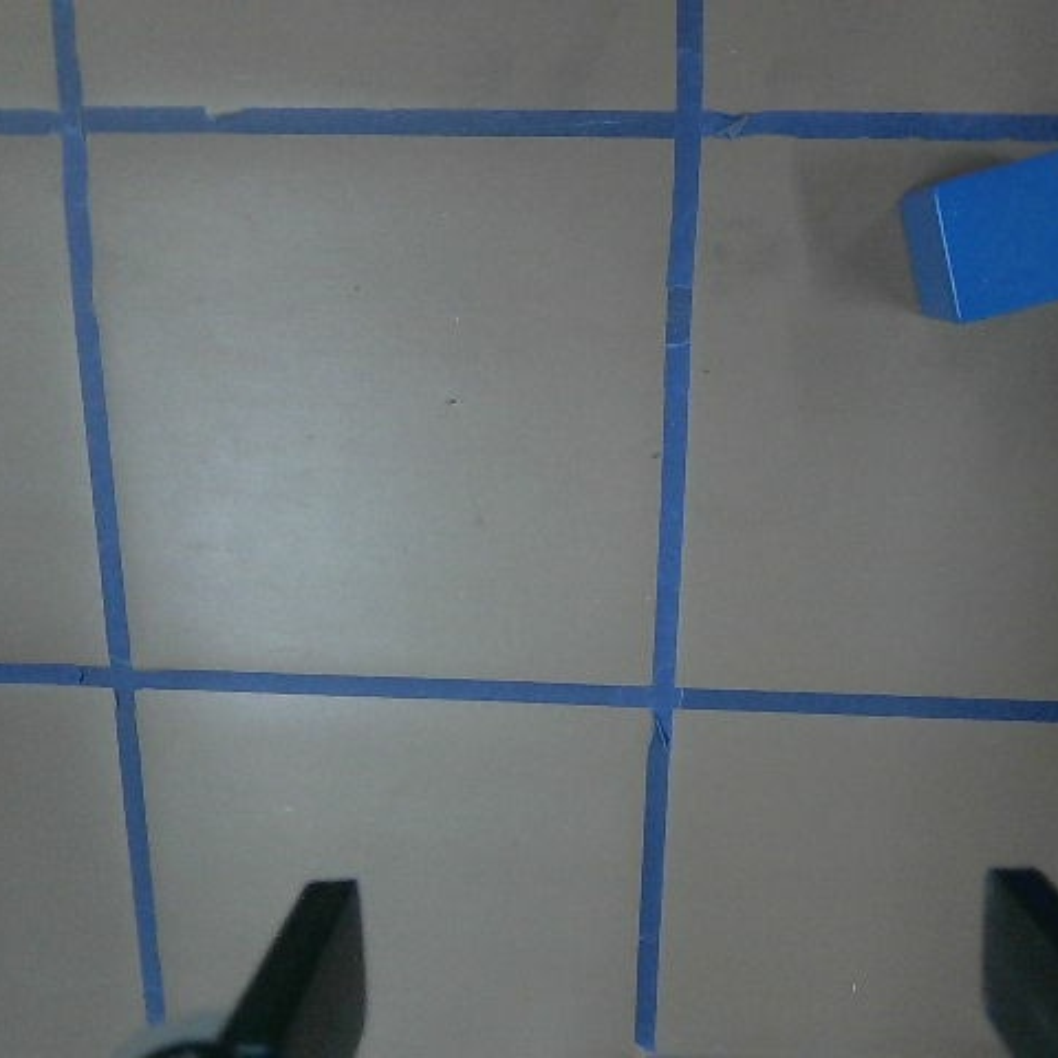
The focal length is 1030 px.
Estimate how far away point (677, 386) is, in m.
0.422
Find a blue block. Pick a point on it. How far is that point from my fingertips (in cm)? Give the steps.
Where the fingertips would meet: pixel (666, 898), depth ~ 16.0 cm
Blue block: pixel (999, 234), depth ~ 35.3 cm
Ahead = object depth - fingertip depth = 35.3 - 16.0 = 19.3 cm
Right of the fingertips ~ 12.9 cm
Down from the fingertips ~ -15.9 cm
Total distance = sqrt(ahead**2 + right**2 + down**2) = sqrt(19.3**2 + 12.9**2 + (-15.9)**2) = 28.1 cm
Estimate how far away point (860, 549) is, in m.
0.435
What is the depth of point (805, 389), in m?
0.419
